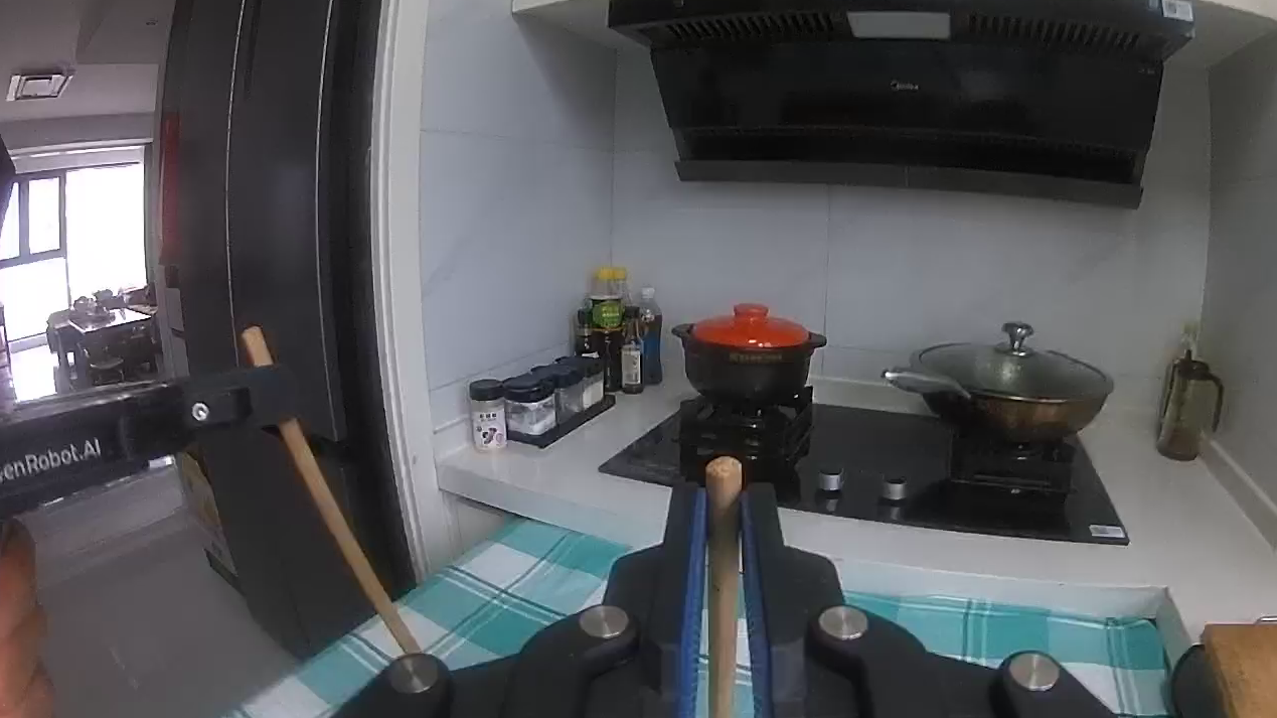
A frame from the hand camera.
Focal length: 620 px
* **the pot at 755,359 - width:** 0.21 m
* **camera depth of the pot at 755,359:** 0.91 m
